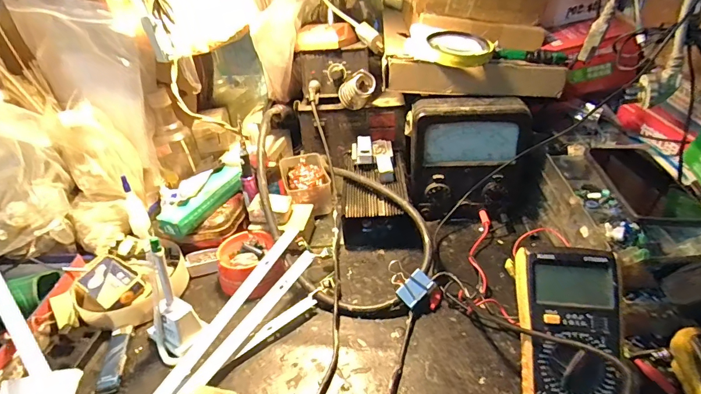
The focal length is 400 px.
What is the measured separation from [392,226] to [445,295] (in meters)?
0.150

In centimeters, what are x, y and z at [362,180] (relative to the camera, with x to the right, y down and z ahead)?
(1.8, -2.5, 60.3)

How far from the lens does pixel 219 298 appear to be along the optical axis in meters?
0.527

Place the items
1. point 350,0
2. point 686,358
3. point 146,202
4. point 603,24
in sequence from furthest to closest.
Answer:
1. point 350,0
2. point 146,202
3. point 603,24
4. point 686,358

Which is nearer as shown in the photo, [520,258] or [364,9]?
[520,258]

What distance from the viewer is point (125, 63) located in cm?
53.9

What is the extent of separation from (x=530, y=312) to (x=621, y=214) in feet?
0.607

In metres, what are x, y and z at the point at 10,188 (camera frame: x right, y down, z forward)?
(-0.421, -0.011, 0.497)

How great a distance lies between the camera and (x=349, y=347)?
0.447m

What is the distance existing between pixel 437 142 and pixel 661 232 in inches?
11.07

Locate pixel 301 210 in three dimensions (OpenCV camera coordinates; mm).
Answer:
(-73, 21, 601)

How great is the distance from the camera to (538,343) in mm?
357

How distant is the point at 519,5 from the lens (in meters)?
0.622

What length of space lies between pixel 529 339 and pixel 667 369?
0.558ft

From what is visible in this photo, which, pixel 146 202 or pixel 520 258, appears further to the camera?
pixel 146 202

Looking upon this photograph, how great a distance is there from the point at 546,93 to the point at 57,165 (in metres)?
0.678

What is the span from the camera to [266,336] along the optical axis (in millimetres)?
458

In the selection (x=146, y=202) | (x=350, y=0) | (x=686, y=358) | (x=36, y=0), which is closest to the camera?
(x=686, y=358)

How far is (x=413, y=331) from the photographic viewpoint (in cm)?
46.2

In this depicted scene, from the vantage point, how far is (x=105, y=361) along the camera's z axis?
0.440 meters

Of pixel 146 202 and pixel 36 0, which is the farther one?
pixel 146 202

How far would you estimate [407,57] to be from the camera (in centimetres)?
57.5

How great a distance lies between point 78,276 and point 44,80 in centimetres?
30.2
